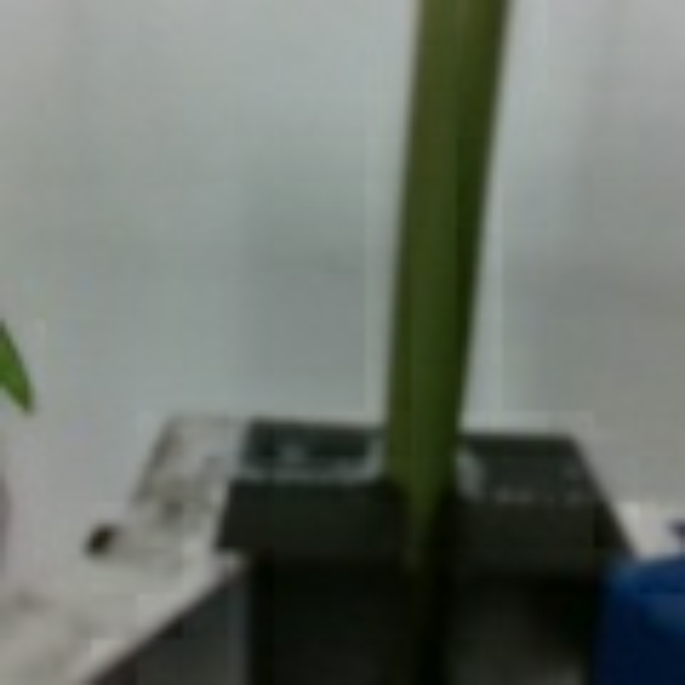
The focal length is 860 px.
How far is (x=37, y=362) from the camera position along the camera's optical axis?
26.2 cm

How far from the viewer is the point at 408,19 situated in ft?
0.77

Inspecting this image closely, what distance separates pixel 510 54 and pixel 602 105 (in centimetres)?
2.9

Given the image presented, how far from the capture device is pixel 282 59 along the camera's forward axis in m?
0.24

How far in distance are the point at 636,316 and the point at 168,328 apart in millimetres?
140

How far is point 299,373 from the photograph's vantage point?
26.4 centimetres

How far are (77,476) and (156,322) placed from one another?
5.8 centimetres

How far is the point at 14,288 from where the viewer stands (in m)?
0.26

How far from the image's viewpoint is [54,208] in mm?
249

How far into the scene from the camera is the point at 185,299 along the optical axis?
0.26 m

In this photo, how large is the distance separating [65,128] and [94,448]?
0.10m

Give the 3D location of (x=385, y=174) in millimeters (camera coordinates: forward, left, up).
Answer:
(246, -4, 56)

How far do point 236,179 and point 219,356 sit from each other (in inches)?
2.09

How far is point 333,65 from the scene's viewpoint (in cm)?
23.8

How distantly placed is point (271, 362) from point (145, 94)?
83mm

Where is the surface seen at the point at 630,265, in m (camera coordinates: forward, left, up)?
(0.256, -0.077, 0.031)

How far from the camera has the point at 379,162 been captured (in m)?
0.24

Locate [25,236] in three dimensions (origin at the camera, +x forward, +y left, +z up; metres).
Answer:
(0.251, 0.099, 0.038)
